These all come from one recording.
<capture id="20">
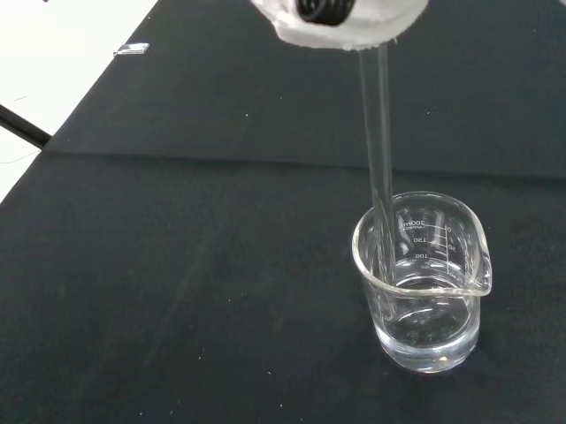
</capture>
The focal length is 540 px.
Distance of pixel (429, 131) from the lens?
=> approx. 472 millimetres
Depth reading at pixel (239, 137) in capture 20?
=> approx. 529 millimetres
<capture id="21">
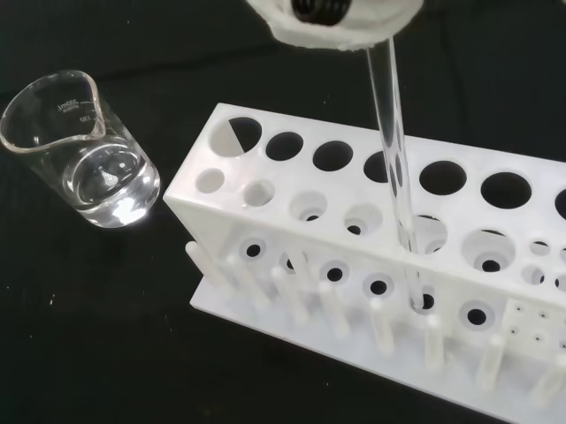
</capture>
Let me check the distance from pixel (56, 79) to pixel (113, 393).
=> approx. 209 millimetres
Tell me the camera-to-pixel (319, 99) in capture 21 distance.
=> approx. 428 millimetres
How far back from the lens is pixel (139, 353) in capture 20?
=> approx. 399 millimetres
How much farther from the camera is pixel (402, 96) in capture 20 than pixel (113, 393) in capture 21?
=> 171 millimetres
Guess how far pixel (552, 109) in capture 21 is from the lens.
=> approx. 374 millimetres
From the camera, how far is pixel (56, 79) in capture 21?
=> approx. 364 millimetres
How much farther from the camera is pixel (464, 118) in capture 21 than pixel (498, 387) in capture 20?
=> 63 millimetres
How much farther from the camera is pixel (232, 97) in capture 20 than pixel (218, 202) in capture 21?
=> 291 millimetres
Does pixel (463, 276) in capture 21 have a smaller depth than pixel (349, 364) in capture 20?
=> yep
